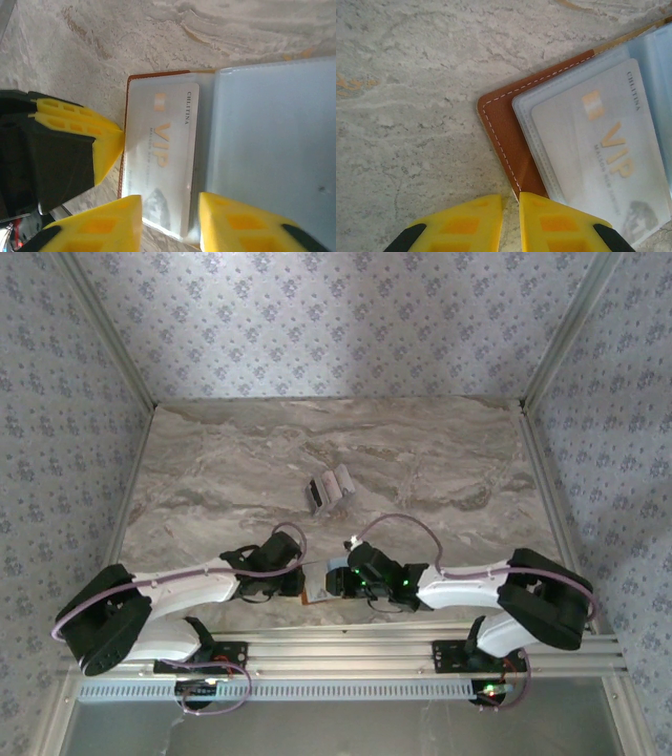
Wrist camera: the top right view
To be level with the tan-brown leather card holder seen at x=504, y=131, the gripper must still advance 7 millimetres.
